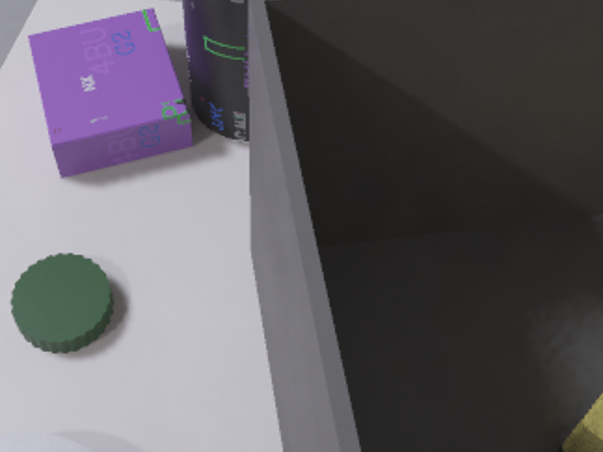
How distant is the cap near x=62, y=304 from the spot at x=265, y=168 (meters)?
0.147 m
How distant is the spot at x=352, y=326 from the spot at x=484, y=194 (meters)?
0.087 m
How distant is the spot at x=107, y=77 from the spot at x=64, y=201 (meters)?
0.070 m
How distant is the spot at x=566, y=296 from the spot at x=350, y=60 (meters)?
0.173 m
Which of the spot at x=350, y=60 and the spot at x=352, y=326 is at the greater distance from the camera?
the spot at x=352, y=326
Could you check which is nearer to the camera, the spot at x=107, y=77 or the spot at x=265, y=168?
the spot at x=265, y=168
